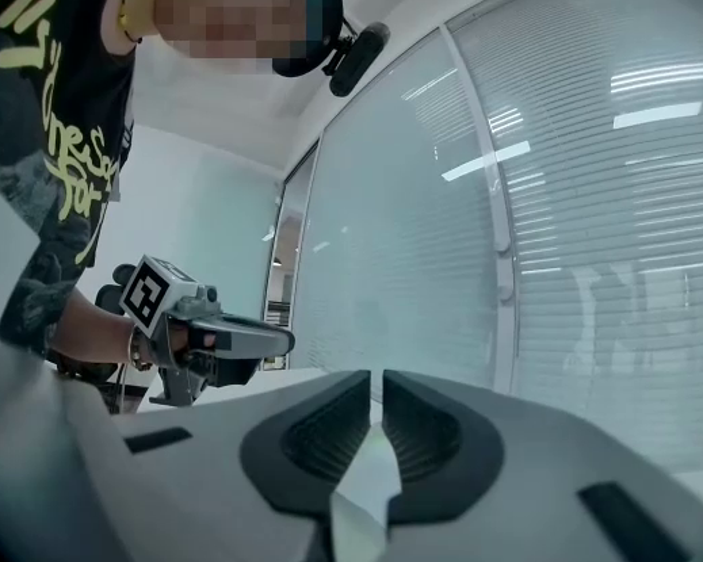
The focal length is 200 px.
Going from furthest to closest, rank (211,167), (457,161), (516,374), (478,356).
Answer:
(211,167)
(457,161)
(478,356)
(516,374)

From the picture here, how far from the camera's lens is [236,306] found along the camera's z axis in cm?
169.2

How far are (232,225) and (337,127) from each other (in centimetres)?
123.4

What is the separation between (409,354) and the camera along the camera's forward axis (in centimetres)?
49.5

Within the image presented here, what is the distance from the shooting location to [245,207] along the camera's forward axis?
173.2cm

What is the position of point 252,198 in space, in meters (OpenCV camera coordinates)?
(-0.942, -0.762, 1.764)

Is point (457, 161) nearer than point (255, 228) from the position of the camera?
Yes

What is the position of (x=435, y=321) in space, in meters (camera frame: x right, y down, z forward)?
(0.191, 0.095, 0.442)

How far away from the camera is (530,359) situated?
0.266m

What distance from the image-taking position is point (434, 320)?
17.50 inches

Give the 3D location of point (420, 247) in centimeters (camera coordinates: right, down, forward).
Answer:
(17.6, -8.6, 49.7)

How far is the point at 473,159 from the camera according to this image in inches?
14.93

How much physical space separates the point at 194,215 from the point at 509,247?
206.1 cm

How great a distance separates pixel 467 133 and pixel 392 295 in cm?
48.0

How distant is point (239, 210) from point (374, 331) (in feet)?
5.662

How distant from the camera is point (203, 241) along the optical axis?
1.534 meters

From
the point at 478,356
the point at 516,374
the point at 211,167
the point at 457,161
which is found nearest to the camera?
the point at 516,374

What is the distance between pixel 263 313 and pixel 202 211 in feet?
3.389

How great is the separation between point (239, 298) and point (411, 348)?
1662 mm

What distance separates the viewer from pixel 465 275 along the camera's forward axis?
390 mm

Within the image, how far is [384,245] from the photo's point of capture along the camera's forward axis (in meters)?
0.611

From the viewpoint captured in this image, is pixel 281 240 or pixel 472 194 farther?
pixel 281 240

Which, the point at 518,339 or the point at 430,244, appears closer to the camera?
the point at 518,339
